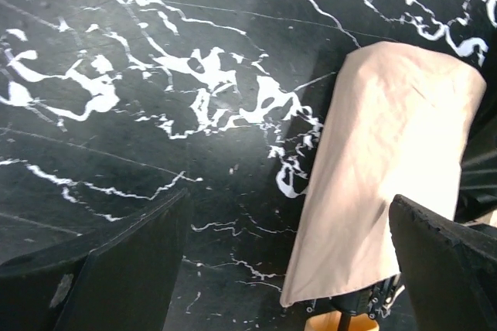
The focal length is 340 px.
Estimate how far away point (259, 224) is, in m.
0.20
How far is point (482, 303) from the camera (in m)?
0.08
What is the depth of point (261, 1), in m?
0.18
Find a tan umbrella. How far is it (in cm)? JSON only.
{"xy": [389, 148], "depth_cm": 15.7}
